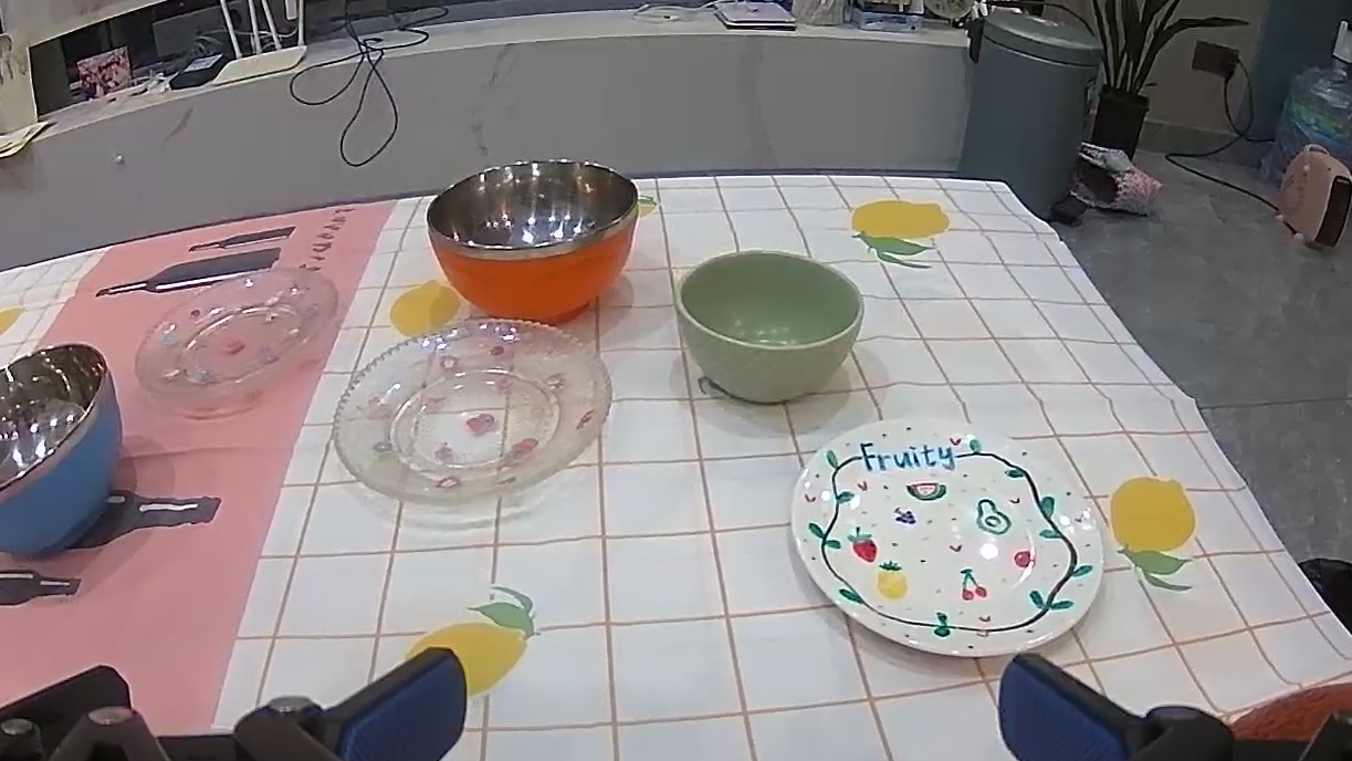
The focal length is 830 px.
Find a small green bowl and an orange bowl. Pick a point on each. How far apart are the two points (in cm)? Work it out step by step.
Small green bowl: at (769, 322), depth ≈ 47.9 cm
Orange bowl: at (505, 212), depth ≈ 51.5 cm
Offset across the image ≈ 19.0 cm
Depth offset = 51.5 - 47.9 = 3.6 cm
Total distance = sqrt(offset across the image^2 + depth offset^2) = sqrt(19.0^2 + 3.6^2) = 19.3 cm
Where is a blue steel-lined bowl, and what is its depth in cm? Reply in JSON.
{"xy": [44, 487], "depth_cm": 30.1}
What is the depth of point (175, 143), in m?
1.380
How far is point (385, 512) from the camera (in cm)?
38.4
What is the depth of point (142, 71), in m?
1.458
